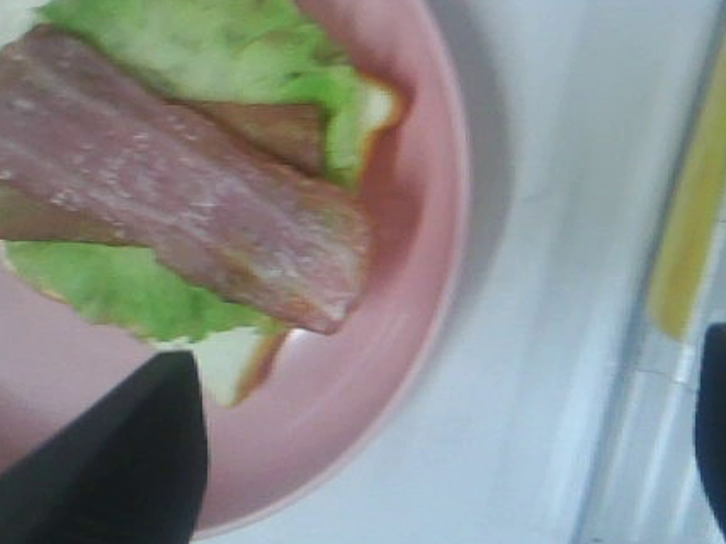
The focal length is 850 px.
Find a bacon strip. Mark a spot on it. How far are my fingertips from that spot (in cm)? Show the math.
Where the fingertips would meet: pixel (434, 398), depth ≈ 12.0 cm
Bacon strip: pixel (46, 123), depth ≈ 25.1 cm
Ahead = object depth - fingertip depth = 25.1 - 12.0 = 13.1 cm
Right of the fingertips ≈ -11.4 cm
Down from the fingertips ≈ -4.7 cm
Distance = √(ahead² + right² + down²) = √(13.1² + (-11.4)² + (-4.7)²) = 18.0 cm
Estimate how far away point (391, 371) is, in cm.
25.1
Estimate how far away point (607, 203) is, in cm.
26.9
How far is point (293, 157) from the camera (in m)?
0.24
